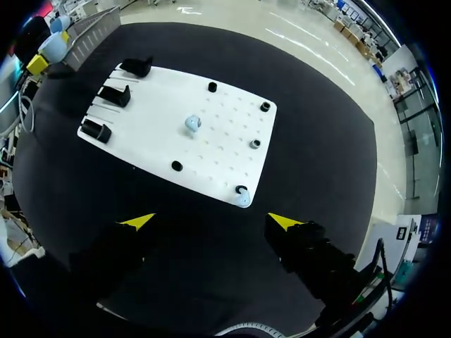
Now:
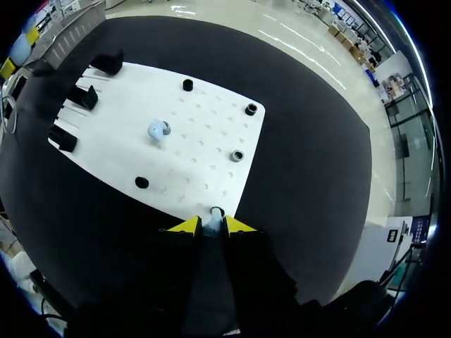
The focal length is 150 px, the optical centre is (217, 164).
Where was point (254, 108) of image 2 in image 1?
[268, 105]
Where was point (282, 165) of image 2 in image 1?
[293, 152]
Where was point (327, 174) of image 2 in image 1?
[332, 162]
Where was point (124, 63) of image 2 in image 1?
[152, 67]
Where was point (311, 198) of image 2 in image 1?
[318, 182]
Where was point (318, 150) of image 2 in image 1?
[323, 140]
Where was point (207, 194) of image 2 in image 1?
[232, 175]
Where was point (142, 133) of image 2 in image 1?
[177, 126]
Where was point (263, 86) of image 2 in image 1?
[274, 87]
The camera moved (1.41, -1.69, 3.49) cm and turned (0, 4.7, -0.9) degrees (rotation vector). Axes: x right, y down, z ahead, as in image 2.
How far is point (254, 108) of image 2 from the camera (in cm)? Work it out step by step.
In image 1: (268, 105)
Lens distortion: too large to triangulate
Estimated depth: about 16.5 cm
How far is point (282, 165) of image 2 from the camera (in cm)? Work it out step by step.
In image 1: (293, 152)
Lens distortion: too large to triangulate
Estimated depth: about 17.5 cm
